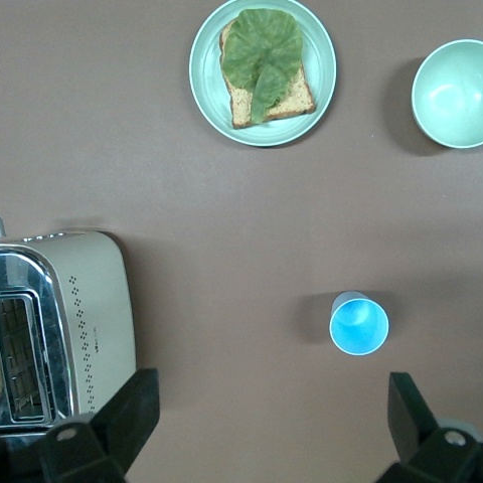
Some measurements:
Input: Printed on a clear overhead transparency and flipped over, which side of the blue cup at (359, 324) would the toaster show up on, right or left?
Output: right
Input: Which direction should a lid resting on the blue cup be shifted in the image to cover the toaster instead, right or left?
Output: left
